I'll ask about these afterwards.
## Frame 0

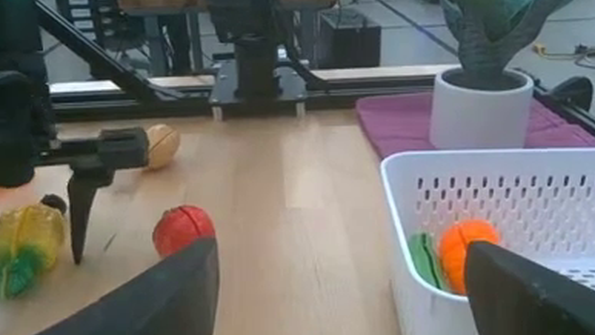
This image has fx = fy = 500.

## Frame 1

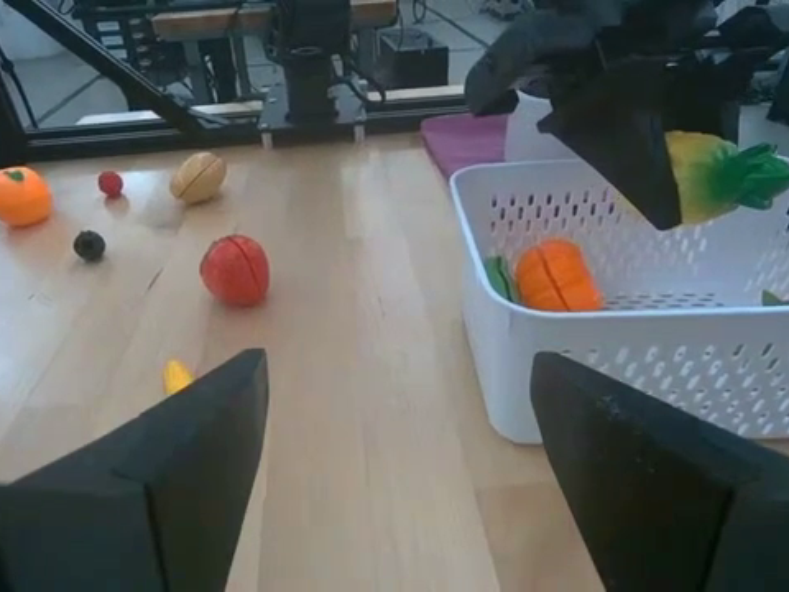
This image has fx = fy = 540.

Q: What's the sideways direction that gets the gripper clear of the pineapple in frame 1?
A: Left.
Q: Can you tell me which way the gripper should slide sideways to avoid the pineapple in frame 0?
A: Right.
